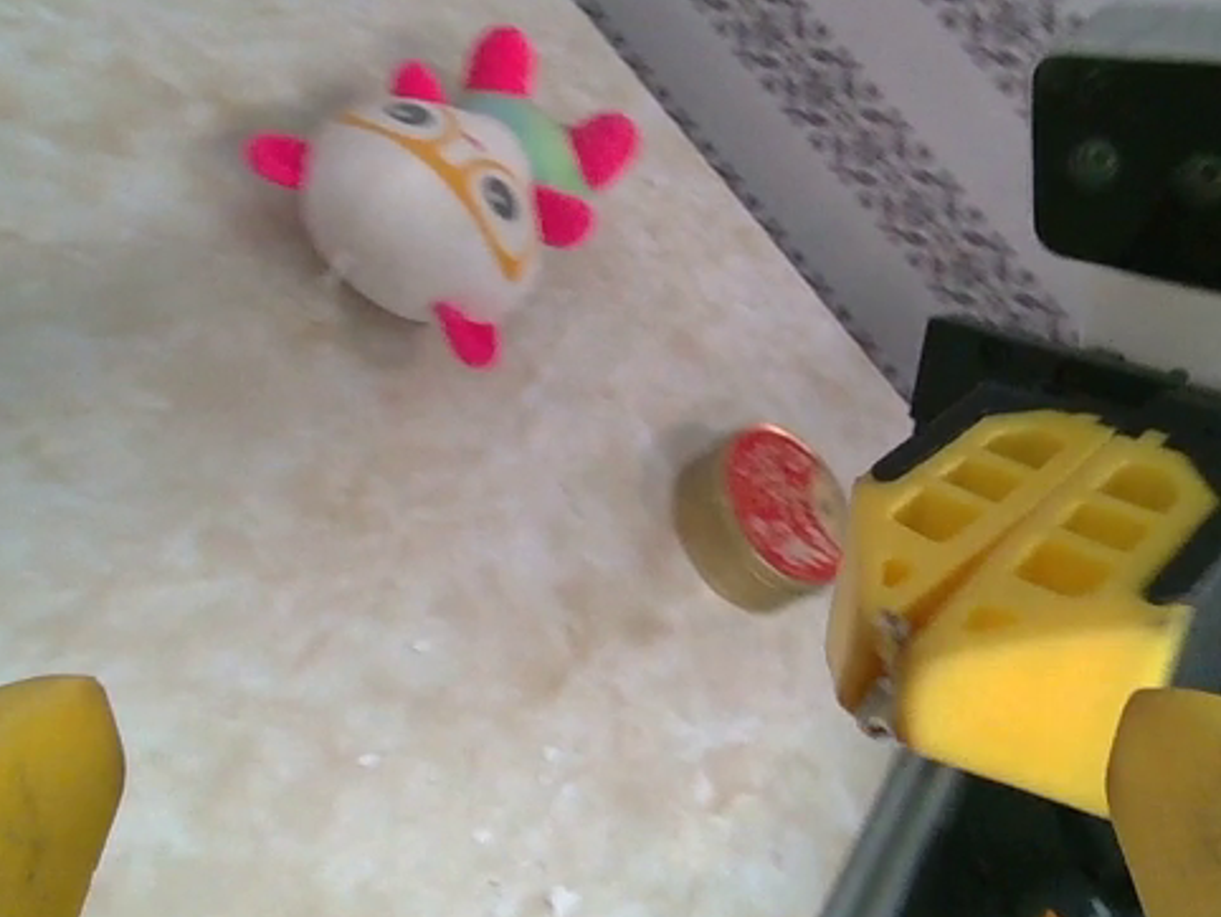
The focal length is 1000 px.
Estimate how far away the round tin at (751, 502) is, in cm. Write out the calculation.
Real span ~ 9.0 cm
Opposite edges: (714, 446), (811, 592)
Span in pixels = sqrt((811 - 714)**2 + (592 - 446)**2) = 175 px
Distance = focal length * real span / span in pixels = 1000 * 9.0 / 175 = 51.4 cm
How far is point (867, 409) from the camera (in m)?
0.704
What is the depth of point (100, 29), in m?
0.483
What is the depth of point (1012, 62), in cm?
68.0
